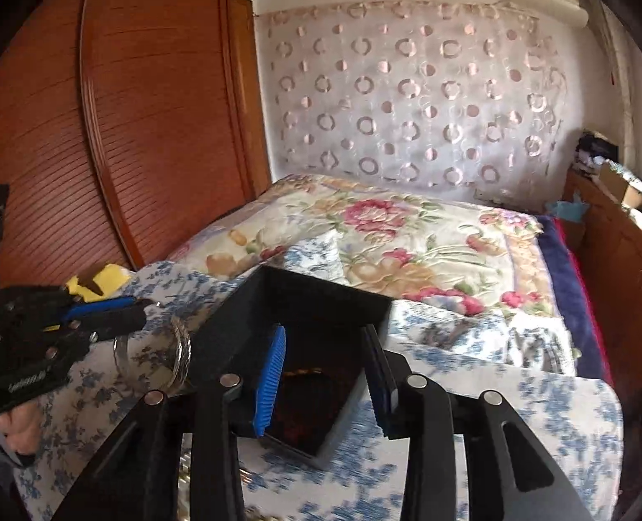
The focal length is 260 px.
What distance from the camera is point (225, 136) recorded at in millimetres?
1055

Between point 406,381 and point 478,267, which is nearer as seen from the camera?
point 406,381

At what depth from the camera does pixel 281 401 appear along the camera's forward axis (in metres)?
0.172

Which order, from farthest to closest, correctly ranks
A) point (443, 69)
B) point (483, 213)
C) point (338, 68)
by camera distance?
point (338, 68) → point (443, 69) → point (483, 213)

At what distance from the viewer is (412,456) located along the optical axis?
4.8 cm

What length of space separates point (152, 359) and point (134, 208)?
0.762 m

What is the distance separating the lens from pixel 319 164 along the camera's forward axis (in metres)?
2.053

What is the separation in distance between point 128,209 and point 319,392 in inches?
35.22

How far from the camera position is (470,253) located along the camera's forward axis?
2.544ft

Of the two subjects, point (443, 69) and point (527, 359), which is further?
point (443, 69)

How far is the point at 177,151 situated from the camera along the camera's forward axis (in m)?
0.843

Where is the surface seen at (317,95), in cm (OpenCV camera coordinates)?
(-2.7, -128.0, 170.4)

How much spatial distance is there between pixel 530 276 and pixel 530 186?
49.15 inches

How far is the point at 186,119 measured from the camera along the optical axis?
83.1 centimetres

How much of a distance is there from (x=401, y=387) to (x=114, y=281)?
68.0 cm

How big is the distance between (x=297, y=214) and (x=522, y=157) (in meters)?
1.618

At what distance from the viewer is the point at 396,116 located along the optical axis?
1576 mm

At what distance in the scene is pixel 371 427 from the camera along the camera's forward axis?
15.5 centimetres

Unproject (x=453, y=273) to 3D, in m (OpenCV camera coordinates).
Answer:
(0.391, 0.036, 0.694)

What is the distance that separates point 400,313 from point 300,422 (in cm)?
44.5

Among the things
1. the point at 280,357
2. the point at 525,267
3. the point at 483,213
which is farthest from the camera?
the point at 483,213

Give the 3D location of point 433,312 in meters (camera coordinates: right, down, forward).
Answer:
(0.262, 0.121, 0.553)
